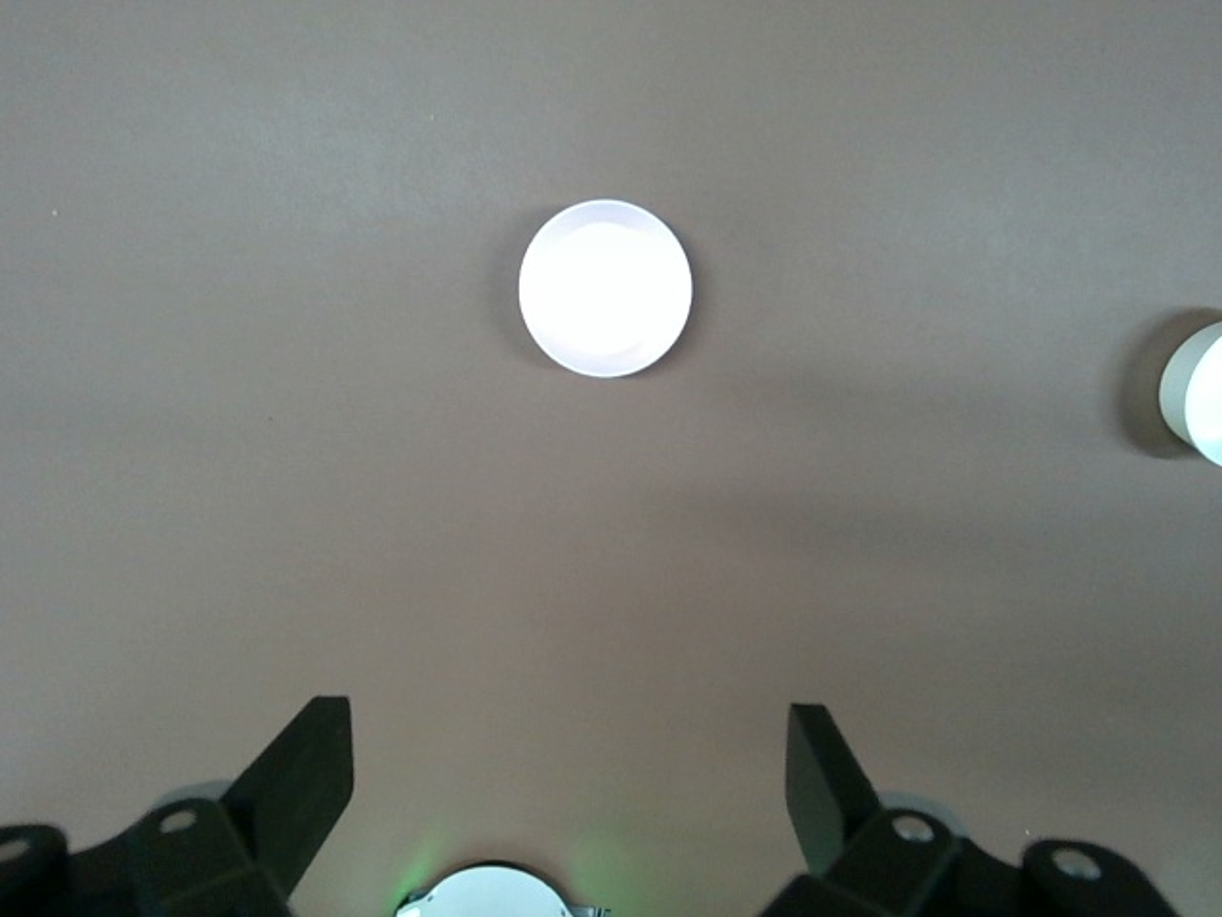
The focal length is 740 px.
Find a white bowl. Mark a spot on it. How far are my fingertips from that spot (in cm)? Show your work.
Where the fingertips would meet: at (570, 746), depth ≈ 16.4 cm
White bowl: at (604, 281), depth ≈ 54.9 cm
Forward = object depth - fingertip depth = 54.9 - 16.4 = 38.5 cm
Right of the fingertips ≈ 0.1 cm
Down from the fingertips ≈ -19.9 cm
Total distance = √(forward² + right² + down²) = √(38.5² + 0.1² + (-19.9)²) = 43.3 cm
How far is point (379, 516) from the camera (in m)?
0.598
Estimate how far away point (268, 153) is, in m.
0.529
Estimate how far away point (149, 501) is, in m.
0.594
